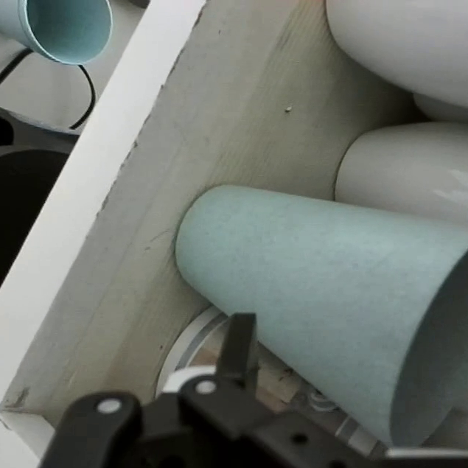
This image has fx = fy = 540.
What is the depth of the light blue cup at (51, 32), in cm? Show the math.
Actual size ≈ 11.9 cm
Opposite edges: (0, 32), (110, 32)
Size in pixels = 110 − 0 = 110 px
Depth = focal length × actual size ÷ size in pixels = 540 × 11.9 ÷ 110 = 58.4 cm
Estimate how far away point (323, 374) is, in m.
0.202
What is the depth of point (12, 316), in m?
0.224
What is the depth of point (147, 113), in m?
0.220
